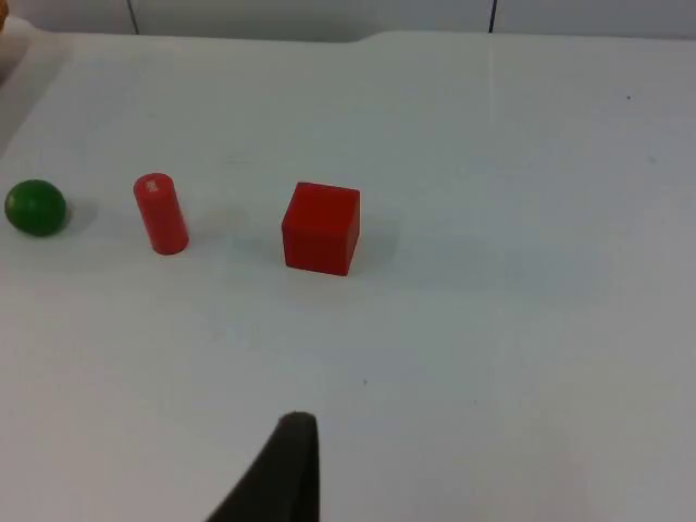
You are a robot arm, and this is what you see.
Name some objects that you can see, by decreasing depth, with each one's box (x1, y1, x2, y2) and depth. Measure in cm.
green ball: [4, 179, 66, 236]; 51.1 cm
red cylinder: [134, 173, 188, 256]; 48.0 cm
red cube: [282, 183, 360, 276]; 47.6 cm

